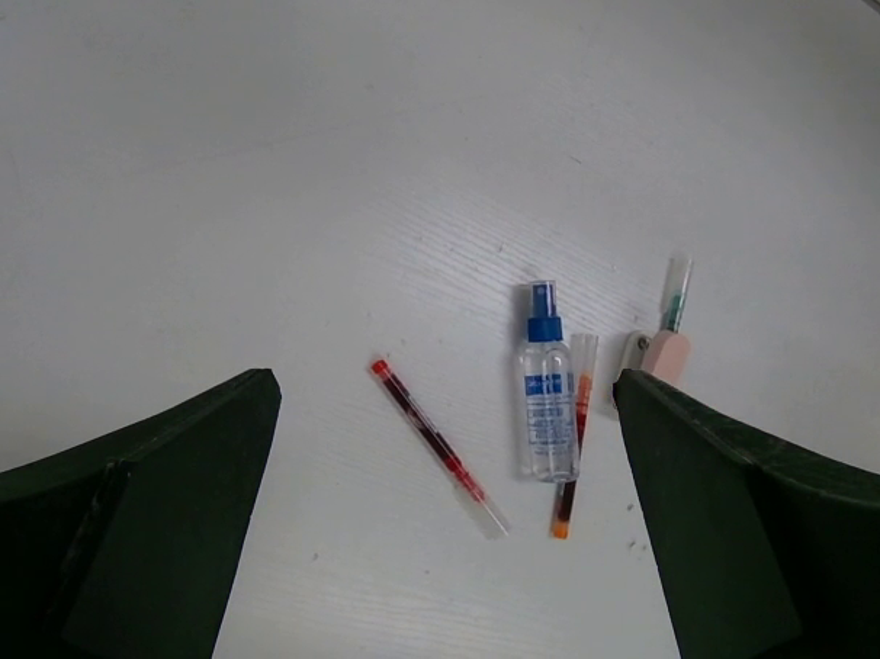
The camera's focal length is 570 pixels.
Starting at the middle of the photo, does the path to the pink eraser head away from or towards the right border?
towards
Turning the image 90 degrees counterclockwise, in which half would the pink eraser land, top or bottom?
top
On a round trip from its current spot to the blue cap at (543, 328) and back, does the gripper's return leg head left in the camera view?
yes
